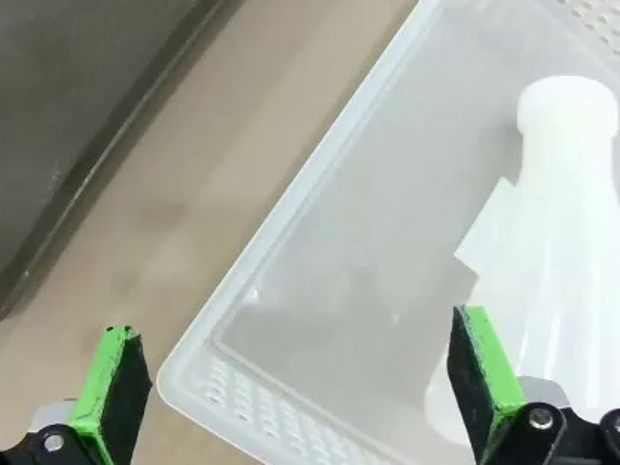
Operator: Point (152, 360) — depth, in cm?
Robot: 24.4 centimeters
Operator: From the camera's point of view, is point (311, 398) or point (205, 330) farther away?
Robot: point (311, 398)
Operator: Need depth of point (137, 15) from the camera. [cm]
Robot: 24.0 centimeters
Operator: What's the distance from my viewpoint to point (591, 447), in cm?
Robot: 9.1 centimeters
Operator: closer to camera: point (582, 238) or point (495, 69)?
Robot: point (582, 238)
